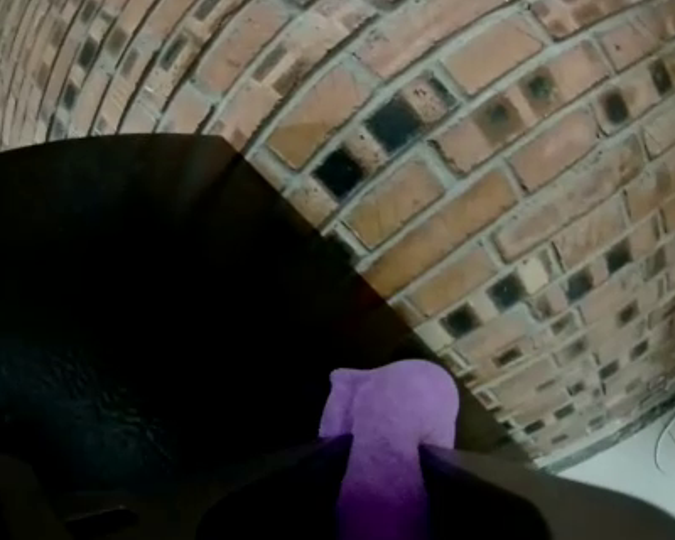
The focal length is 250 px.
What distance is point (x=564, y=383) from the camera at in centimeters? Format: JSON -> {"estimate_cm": 32.3}
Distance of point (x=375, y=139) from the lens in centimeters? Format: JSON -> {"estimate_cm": 24.8}
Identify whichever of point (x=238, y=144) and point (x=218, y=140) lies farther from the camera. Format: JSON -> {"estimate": "point (x=238, y=144)"}
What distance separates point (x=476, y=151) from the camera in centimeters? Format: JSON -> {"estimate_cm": 23.2}
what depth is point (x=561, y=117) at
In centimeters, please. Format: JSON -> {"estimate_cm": 19.4}
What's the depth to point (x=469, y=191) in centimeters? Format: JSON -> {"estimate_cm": 24.9}
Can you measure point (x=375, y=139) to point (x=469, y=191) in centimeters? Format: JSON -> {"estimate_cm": 11.2}
